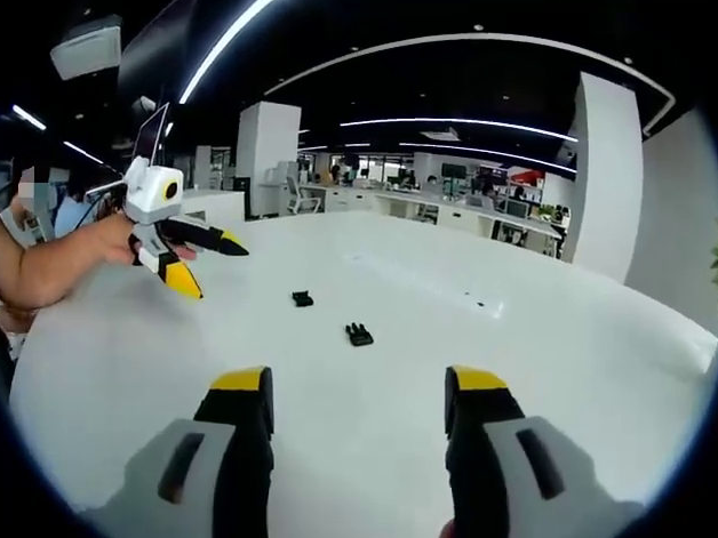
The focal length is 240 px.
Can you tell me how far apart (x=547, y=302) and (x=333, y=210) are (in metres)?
2.88

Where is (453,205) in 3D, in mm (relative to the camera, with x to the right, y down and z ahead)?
(976, -662, 2306)

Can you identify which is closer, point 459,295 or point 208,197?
point 459,295

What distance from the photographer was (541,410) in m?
0.13

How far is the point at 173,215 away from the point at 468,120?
195.28 inches

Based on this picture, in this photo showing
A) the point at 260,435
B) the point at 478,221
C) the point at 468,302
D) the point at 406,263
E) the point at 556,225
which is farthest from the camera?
the point at 556,225

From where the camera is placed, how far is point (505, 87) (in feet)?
7.04

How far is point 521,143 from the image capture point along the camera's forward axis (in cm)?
397.8

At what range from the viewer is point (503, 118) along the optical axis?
10.316 ft

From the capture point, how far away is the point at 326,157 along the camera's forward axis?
5103 mm

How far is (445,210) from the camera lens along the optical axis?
6.948 ft

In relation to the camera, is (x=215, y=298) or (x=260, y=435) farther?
(x=215, y=298)

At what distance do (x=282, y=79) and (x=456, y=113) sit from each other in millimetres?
3236

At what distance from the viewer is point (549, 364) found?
176 millimetres

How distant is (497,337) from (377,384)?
0.15m

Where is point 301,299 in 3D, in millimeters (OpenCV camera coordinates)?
(-67, 36, 274)

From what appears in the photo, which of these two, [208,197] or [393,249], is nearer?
[393,249]

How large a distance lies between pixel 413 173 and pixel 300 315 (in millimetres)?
5252

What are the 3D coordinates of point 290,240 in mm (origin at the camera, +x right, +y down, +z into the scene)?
(-153, -64, 525)

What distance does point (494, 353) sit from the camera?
203mm

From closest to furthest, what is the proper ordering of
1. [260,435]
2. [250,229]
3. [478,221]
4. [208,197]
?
[260,435], [250,229], [208,197], [478,221]

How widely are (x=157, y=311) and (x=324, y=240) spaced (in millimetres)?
389

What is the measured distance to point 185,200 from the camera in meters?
1.56
